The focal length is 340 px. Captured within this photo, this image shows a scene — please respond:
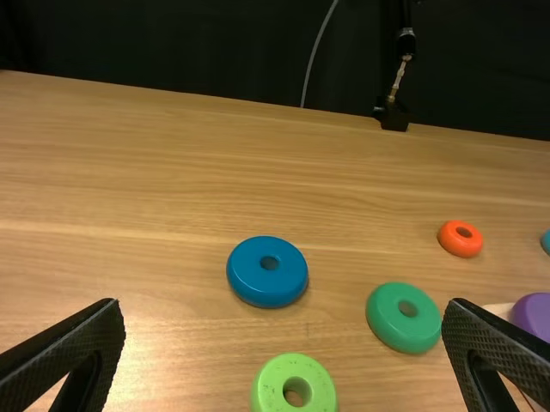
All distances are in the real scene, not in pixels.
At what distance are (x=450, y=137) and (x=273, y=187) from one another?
1.295 ft

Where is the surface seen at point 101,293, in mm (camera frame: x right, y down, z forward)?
(-130, 67, 247)

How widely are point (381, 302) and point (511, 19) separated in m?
0.672

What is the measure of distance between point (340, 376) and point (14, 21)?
770 millimetres

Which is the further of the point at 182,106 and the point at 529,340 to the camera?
the point at 182,106

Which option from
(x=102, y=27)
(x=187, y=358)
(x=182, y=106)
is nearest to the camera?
(x=187, y=358)

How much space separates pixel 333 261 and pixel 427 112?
0.566m

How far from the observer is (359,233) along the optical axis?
1.153 feet

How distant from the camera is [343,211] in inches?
14.80

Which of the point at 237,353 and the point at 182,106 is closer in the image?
the point at 237,353

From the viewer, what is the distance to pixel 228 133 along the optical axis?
1.573 feet

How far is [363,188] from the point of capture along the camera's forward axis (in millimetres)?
421

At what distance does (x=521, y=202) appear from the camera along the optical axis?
0.457 meters

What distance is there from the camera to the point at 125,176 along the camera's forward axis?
36.3 centimetres

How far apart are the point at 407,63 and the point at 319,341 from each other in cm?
50.6

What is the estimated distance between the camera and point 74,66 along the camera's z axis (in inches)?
25.23

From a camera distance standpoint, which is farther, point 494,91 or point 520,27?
point 494,91

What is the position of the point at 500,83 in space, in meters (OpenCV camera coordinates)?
(0.467, -0.253, 0.697)

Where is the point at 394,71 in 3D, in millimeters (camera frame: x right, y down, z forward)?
(204, -233, 587)

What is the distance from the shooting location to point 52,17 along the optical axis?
59.2 centimetres

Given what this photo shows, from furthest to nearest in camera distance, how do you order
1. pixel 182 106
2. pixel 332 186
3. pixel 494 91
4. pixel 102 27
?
pixel 494 91, pixel 102 27, pixel 182 106, pixel 332 186

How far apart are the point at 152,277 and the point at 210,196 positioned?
12.0 centimetres

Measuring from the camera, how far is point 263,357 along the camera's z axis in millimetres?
229
